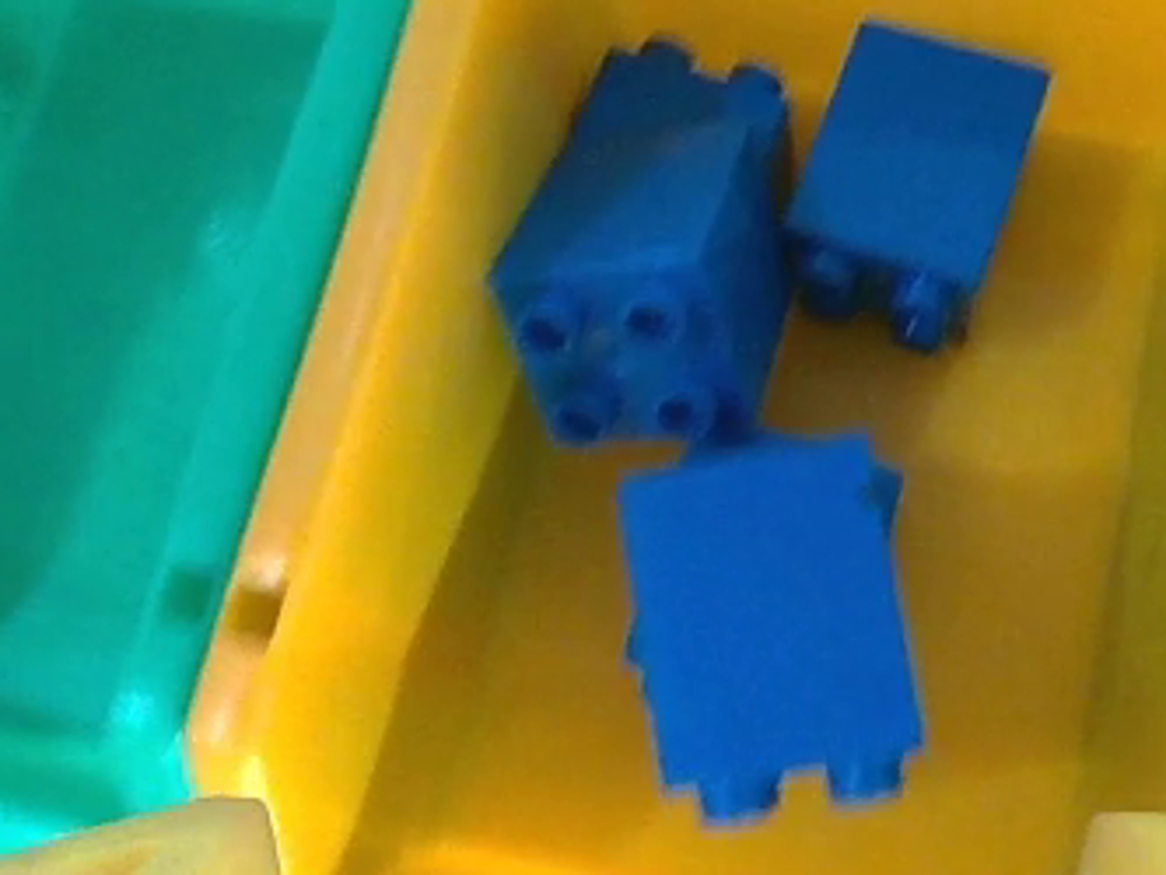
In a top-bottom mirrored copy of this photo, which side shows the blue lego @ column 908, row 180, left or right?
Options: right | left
right
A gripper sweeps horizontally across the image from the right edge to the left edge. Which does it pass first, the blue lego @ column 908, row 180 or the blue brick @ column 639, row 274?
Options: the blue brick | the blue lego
the blue lego
